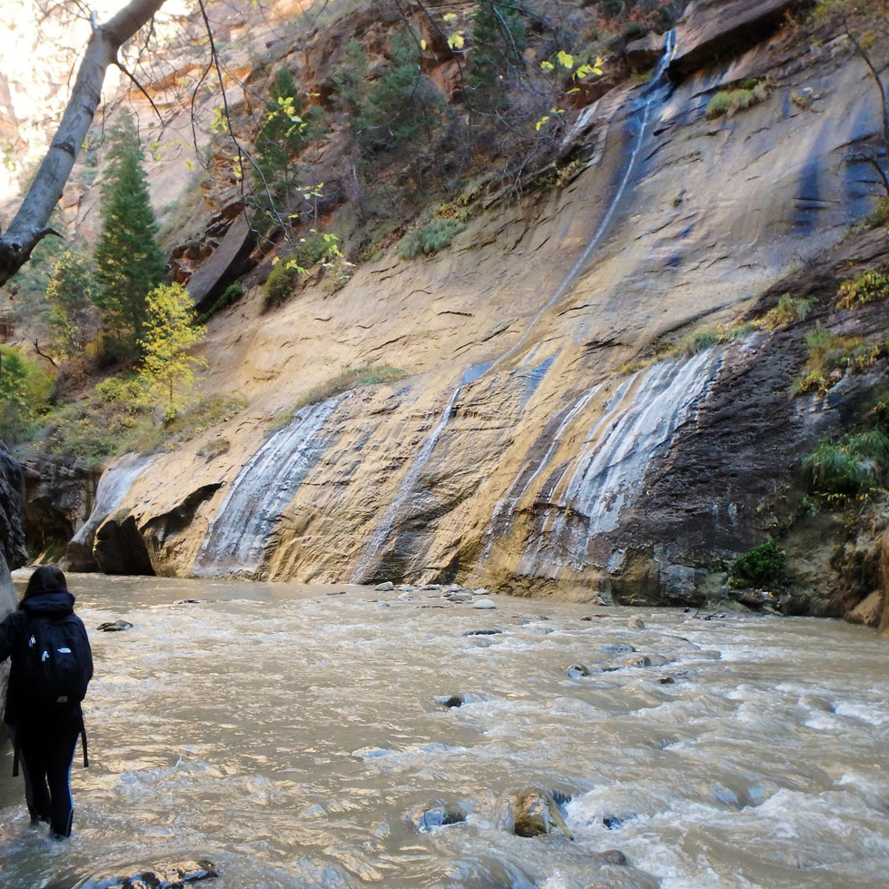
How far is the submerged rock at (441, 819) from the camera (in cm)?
337.5
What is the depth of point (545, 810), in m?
3.28
